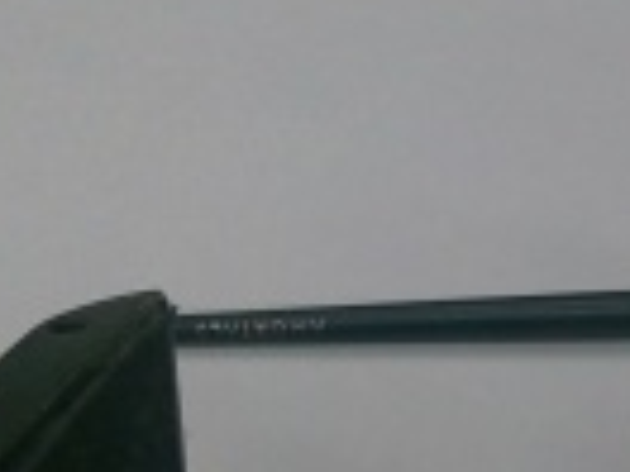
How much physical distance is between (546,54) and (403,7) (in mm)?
39

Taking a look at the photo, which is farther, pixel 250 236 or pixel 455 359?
pixel 250 236

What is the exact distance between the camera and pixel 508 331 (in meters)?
0.180

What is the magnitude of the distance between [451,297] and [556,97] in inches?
2.34

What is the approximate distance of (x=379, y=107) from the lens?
9.06 inches

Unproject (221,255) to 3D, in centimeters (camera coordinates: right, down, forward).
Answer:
(-1.7, 0.4, 20.8)

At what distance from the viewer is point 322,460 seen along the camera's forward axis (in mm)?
171

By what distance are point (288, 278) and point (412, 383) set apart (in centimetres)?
3.5

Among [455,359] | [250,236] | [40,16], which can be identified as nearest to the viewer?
[455,359]

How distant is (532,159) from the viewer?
0.212 meters

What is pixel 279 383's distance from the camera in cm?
18.4

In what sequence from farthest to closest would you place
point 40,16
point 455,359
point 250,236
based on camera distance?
point 40,16 > point 250,236 > point 455,359

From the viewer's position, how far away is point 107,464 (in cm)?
8.5

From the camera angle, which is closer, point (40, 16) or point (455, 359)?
point (455, 359)

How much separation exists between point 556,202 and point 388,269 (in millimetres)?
36

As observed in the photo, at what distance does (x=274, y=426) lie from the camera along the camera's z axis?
0.583 feet

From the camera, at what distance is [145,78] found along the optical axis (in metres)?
0.249

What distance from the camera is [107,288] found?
0.207 metres

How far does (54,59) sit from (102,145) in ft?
0.116

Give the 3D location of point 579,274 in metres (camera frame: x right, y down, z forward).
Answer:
(0.049, 0.007, 0.188)

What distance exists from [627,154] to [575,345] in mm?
50

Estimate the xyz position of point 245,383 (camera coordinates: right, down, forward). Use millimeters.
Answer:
(-12, 26, 185)
